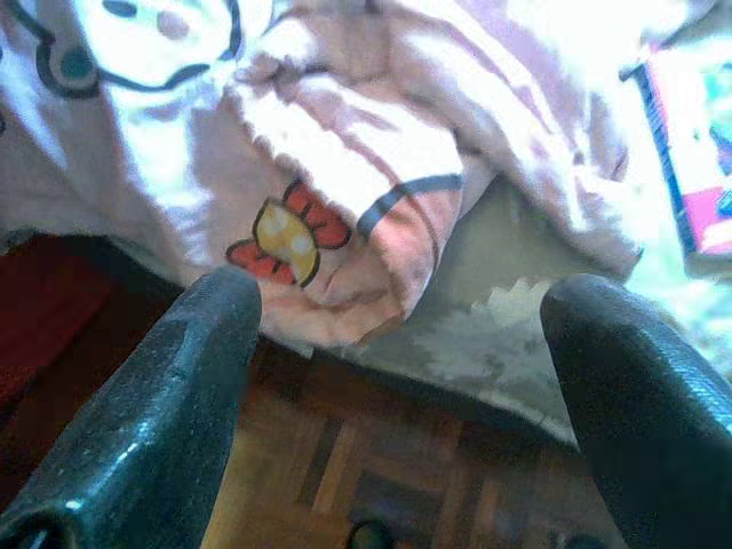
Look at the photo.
viewer distance to the point at 17,243 (centimeters)	43.4
the point at 662,419 ↔ the point at 428,353 distance (centimeters)	37.2
distance camera to the point at 662,419 (centimeters)	6.3
